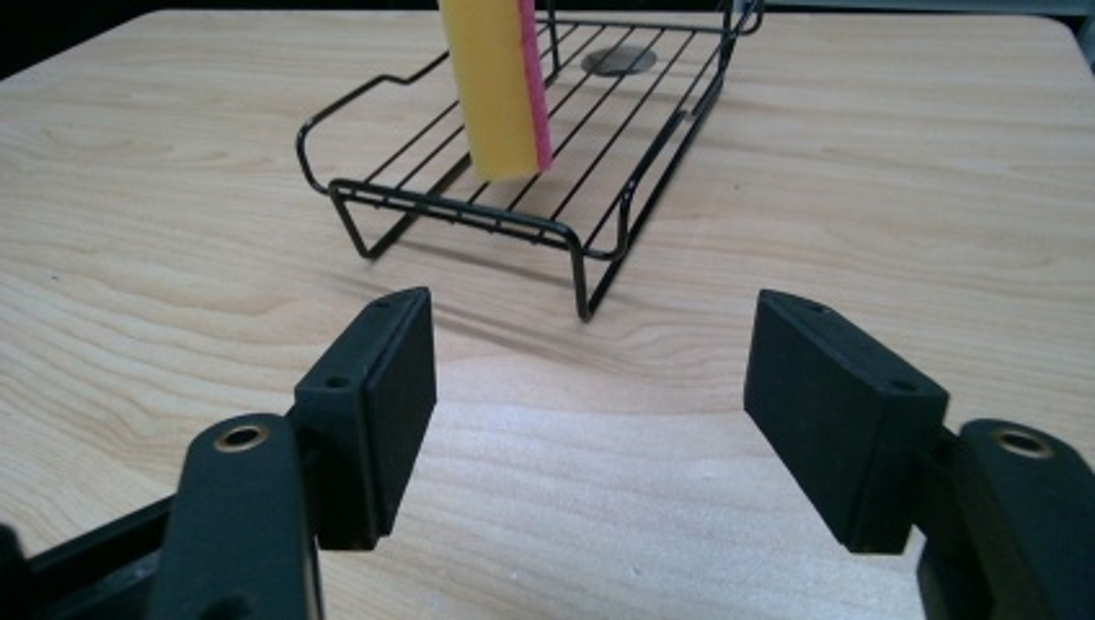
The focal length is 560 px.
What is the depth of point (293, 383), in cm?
21.0
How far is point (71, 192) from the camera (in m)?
0.341
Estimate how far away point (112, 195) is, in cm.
33.0
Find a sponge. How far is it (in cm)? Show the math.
Position in the image: (504, 151)
Opposite edges: (458, 91), (540, 81)
Apparent span = sqrt((540 - 458)**2 + (91 - 81)**2) = 83 px
Real span ~ 2.9 cm
Distance from the camera = focal length * real span / apparent span = 560 * 2.9 / 83 = 19.6 cm
